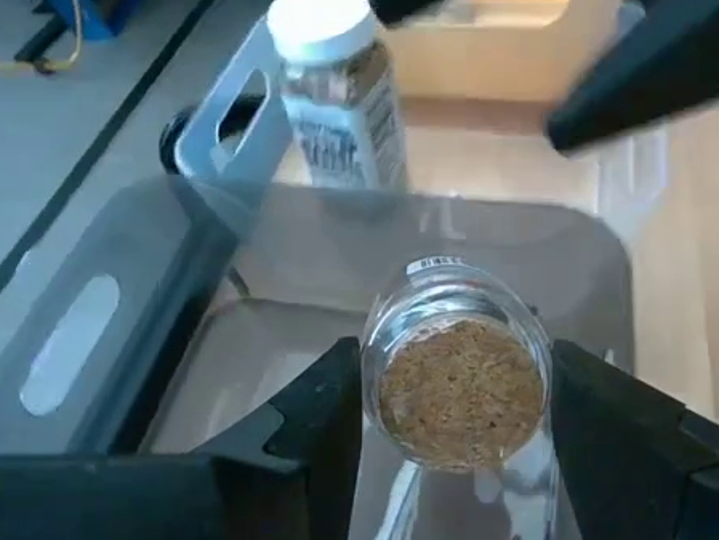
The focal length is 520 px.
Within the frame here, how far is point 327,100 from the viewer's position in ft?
0.747

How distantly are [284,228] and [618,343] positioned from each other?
0.144 meters

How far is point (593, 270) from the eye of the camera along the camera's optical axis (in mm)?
170

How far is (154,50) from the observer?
2.116 metres

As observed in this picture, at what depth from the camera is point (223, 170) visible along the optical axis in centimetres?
24.7

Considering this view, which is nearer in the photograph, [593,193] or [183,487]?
[183,487]

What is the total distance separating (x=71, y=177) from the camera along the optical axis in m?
1.737

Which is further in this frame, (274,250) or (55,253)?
(55,253)

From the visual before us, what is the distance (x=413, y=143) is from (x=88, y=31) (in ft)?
7.903

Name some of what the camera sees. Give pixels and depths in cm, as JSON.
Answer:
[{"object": "grey bin", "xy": [181, 338], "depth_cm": 25.9}]

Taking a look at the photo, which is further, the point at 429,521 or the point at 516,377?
the point at 429,521

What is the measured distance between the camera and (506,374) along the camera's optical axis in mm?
93

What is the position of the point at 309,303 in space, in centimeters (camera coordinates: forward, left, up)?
(26.5, 2.5, -1.7)

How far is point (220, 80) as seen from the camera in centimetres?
25.6

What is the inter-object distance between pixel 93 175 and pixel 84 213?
168 millimetres

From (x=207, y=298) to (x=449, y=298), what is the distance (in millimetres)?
193

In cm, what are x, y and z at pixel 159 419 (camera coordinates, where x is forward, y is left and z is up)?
(24.5, 9.2, -6.9)

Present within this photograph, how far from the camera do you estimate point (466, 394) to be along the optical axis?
0.094 m
